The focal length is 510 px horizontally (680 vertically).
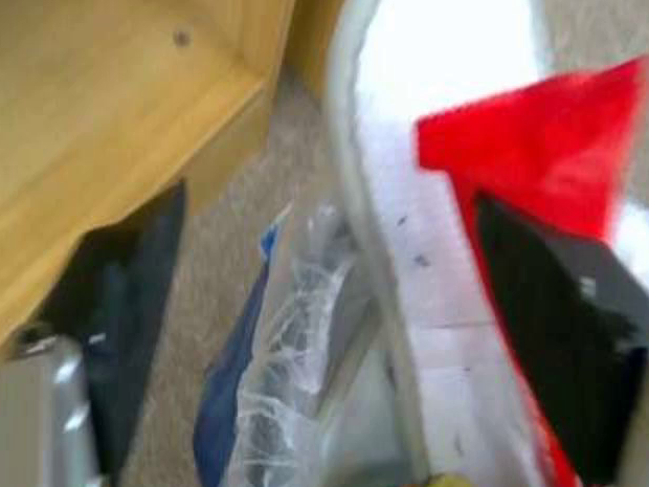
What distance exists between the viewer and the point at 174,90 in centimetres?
39.8

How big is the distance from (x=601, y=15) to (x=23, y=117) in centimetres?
75.9

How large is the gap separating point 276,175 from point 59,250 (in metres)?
0.22

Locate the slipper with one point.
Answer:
(439,103)

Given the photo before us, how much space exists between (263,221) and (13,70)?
228 mm

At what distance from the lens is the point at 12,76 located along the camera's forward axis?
1.197 ft

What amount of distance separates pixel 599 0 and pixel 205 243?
2.146ft

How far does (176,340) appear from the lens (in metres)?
0.42

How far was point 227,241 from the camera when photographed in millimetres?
464

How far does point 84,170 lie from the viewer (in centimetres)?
35.5

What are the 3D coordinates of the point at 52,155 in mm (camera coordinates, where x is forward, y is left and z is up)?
(352, 197, 48)

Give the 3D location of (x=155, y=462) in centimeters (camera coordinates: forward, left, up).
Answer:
(38.5, 13.1, -12.7)

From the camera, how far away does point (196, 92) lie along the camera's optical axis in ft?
1.32

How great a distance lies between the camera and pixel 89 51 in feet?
1.28

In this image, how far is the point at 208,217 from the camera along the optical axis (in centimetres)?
46.6
